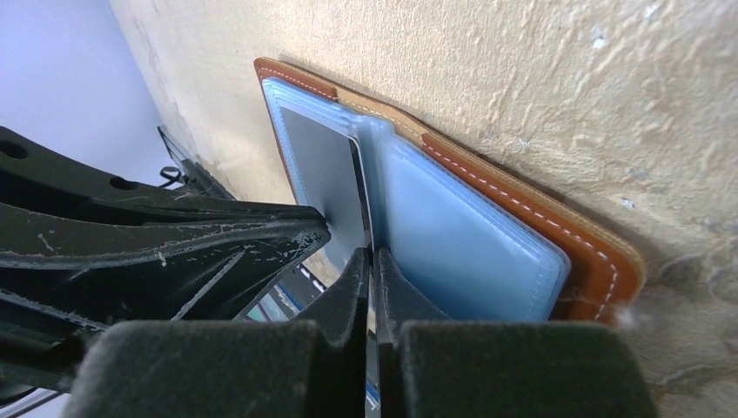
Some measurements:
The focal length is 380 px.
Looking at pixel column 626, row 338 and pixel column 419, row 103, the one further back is pixel column 419, row 103.
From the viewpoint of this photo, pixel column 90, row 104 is 61 cm away.
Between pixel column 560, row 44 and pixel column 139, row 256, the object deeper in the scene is pixel column 139, row 256.
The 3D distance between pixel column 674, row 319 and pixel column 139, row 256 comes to 15 cm.
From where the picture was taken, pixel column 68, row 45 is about 57 cm away.
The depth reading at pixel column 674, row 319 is 7 cm.
